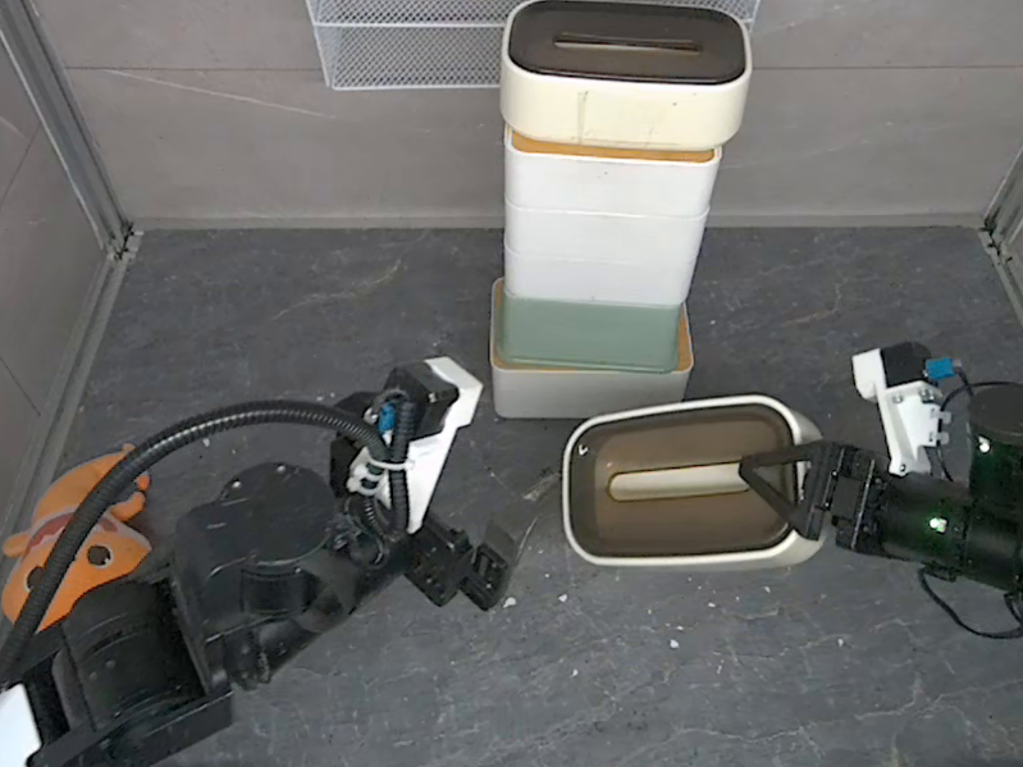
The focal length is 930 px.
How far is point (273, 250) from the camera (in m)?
1.205
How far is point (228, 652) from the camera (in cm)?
47.6
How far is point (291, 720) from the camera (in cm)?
84.1
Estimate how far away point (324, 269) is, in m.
1.189
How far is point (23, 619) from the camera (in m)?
0.419
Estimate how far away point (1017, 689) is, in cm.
86.1
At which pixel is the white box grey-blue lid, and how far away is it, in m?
(592, 254), 0.865 m
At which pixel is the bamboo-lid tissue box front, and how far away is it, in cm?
(592, 254), 86.5 cm
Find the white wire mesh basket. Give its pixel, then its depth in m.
(380, 13), 0.904 m
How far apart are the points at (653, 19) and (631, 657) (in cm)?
57.7
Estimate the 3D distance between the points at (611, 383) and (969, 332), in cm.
46.8
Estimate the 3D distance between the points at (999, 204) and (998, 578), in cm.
82.8
